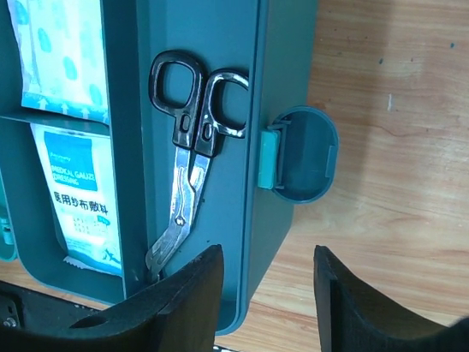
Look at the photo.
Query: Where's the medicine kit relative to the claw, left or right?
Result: left
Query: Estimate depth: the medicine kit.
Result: approximately 0.202 m
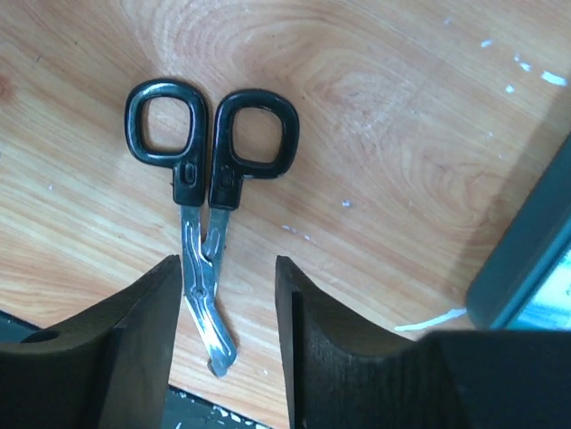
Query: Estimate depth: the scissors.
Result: approximately 0.148 m
